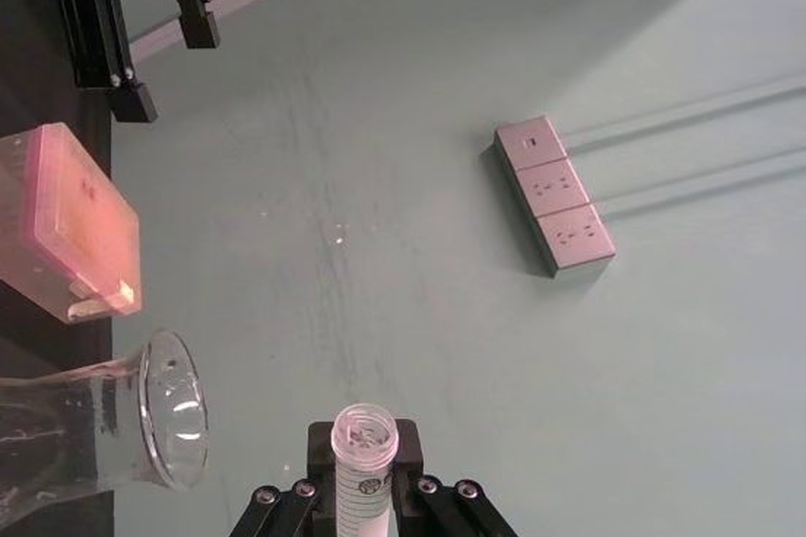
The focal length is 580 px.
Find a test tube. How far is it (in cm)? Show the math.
Location: (365, 461)
Edge pixels: (336, 480), (390, 480)
Span in the image = 390 - 336 = 54 px
True span ≈ 1.4 cm
Depth = focal length · true span / span in the image = 580 · 1.4 / 54 = 15.0 cm
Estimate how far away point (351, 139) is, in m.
0.961
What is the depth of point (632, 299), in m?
0.787
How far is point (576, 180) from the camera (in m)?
0.838
